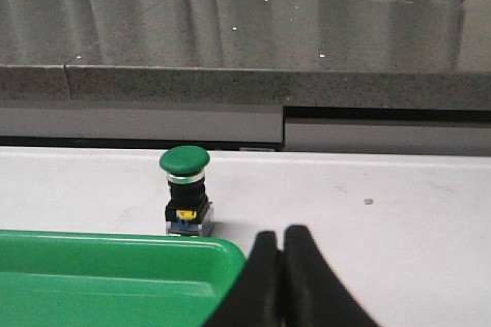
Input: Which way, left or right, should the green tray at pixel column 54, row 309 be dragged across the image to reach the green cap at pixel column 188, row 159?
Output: right
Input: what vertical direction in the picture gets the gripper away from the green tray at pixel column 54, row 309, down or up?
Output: up
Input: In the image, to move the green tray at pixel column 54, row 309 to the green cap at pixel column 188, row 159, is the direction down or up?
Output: up
